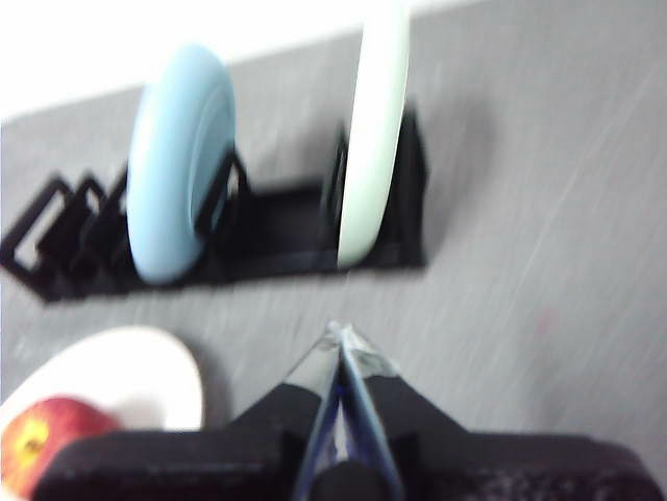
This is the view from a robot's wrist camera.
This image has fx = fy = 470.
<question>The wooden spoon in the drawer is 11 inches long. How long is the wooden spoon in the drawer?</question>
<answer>11 inches</answer>
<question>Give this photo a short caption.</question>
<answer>Gripper above a dish rack and fruit</answer>
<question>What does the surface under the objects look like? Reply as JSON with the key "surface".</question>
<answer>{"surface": "plain grey"}</answer>
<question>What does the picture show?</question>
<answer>A blurry view past a dark gripper shows a black rack holding a blue dish and a pale green one, with a red and yellow fruit on a white dish nearby.</answer>
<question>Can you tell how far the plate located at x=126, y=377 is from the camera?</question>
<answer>~397 millimetres</answer>
